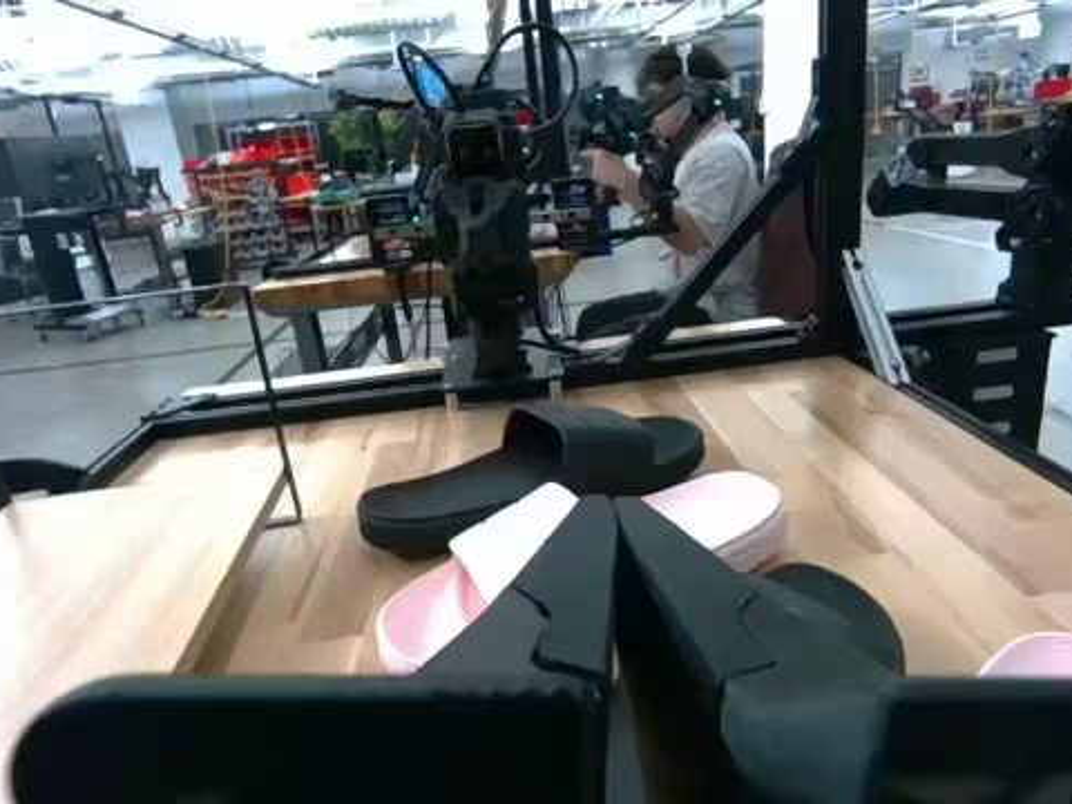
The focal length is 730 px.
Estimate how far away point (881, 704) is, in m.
0.04
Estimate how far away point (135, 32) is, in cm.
442.8
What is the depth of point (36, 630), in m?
0.37
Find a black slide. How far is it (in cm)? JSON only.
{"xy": [584, 447], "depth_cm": 50.0}
